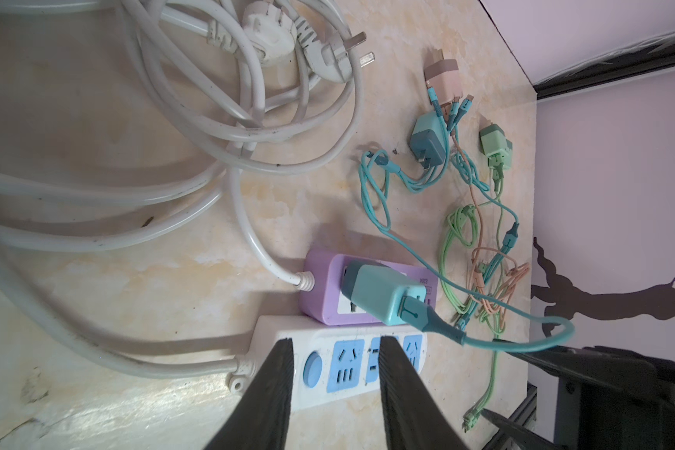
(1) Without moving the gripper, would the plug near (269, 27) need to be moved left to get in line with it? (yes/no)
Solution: no
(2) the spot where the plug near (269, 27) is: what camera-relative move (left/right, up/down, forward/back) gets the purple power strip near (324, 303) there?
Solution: left by 3.2 cm, up by 16.6 cm, back by 2.8 cm
